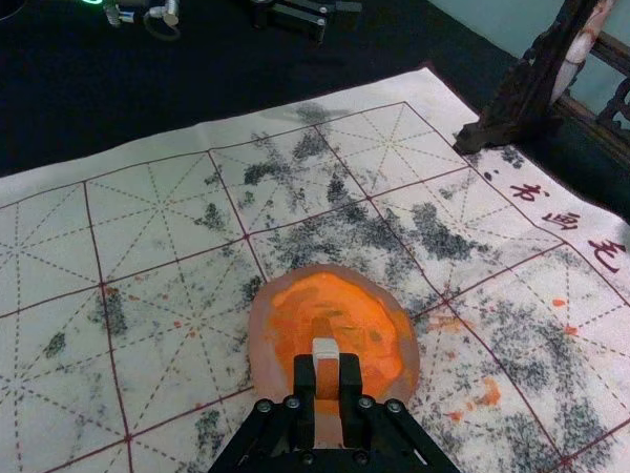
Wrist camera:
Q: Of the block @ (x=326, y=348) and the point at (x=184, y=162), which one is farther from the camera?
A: The point at (x=184, y=162) is deeper.
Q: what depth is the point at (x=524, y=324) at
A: It's about 24.6cm away.
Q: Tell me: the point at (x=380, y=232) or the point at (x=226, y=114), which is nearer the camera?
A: Looks like the point at (x=380, y=232).
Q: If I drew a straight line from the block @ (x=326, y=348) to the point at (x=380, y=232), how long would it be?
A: Around 15.9cm, point to point.
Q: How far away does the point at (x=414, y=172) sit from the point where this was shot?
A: Roughly 33.8cm.
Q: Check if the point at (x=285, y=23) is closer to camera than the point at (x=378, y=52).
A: Yes.
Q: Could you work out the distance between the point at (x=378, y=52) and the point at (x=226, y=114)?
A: Close to 19.5cm.
